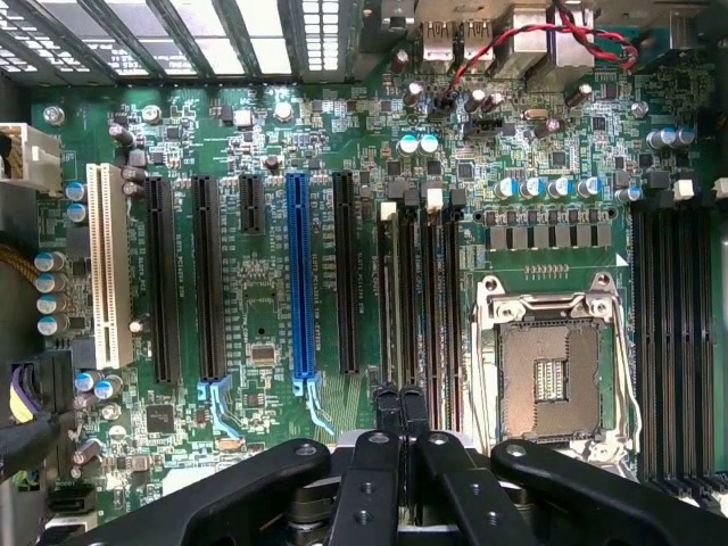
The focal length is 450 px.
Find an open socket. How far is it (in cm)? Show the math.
Location: (548, 364)
Edge pixels: (471, 371), (628, 366)
Size in the image = √((628 − 471)² + (371 − 366)²) = 157 px
True size ≈ 7.8 cm
Depth = focal length × true size / size in the image = 450 × 7.8 / 157 = 22.4 cm
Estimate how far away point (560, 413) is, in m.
0.21
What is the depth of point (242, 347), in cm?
20.5
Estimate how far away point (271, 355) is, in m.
0.21
